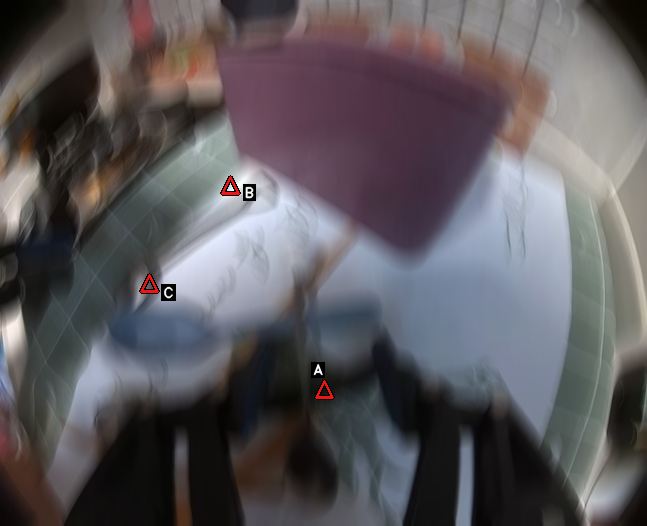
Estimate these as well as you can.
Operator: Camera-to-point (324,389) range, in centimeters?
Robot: It's roughly 11.7 cm from the lens.
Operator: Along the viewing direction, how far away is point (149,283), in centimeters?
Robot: 14.5 cm or so.
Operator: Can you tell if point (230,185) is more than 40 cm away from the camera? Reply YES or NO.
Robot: NO.
